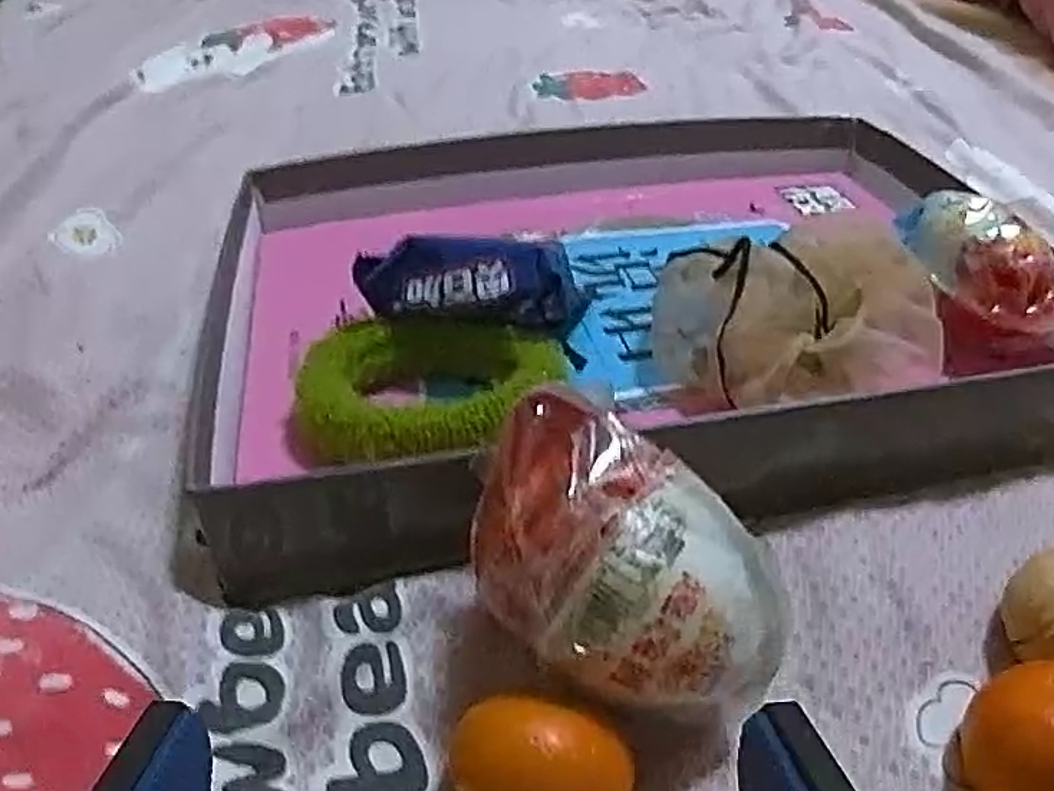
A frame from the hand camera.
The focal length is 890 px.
Which direction, right or left as seen in the image, should the blue snack pack be nudged to get it closer to the wrapped toy egg near column 1000, row 280?
Answer: right
To drag the wrapped toy egg near column 1000, row 280 away from the blue snack pack, should I pull it rightward in the picture?
Answer: yes
Looking at this photo directly, which side of the picture is the lilac strawberry-print cover near column 66, row 216 on, left or right?
Answer: left
